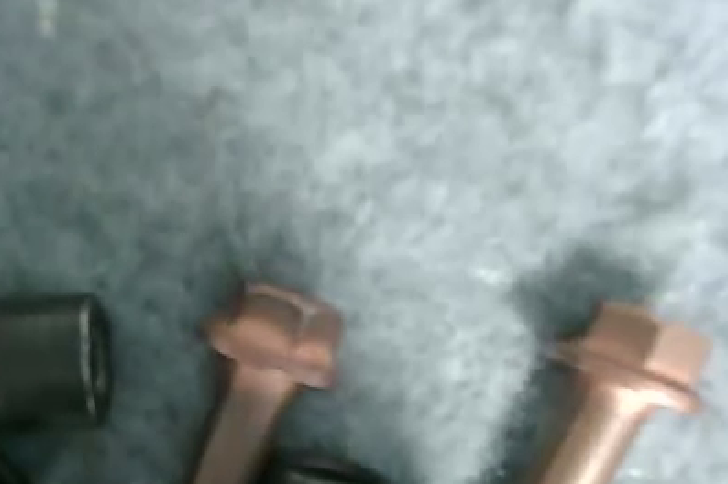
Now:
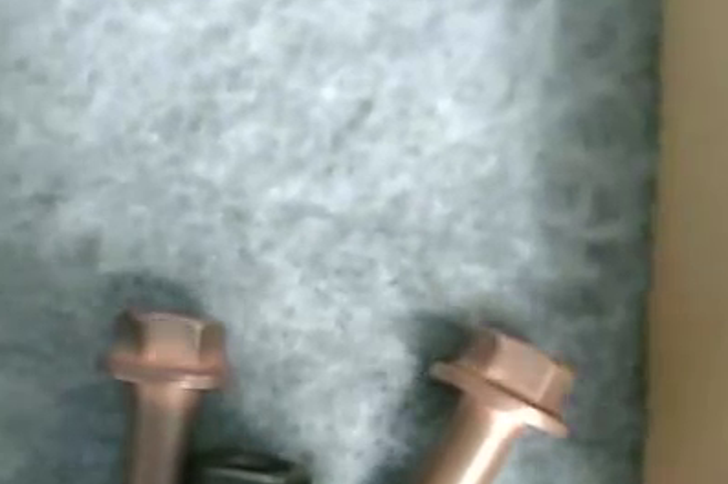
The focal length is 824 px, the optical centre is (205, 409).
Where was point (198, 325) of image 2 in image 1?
moved
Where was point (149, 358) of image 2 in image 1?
moved
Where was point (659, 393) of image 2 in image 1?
out of view
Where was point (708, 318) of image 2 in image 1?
out of view
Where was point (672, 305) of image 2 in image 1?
out of view
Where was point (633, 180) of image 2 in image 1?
out of view
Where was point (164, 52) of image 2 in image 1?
out of view
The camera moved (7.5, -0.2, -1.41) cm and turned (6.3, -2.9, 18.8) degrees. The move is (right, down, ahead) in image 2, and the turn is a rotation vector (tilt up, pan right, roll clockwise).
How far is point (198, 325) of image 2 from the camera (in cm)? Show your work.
Same point in image 1: it moved, so can't triangulate
Depth by eye ≈ 10.8 cm
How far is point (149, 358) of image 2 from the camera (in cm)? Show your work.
Same point in image 1: it moved, so can't triangulate
Depth by eye ≈ 10.6 cm
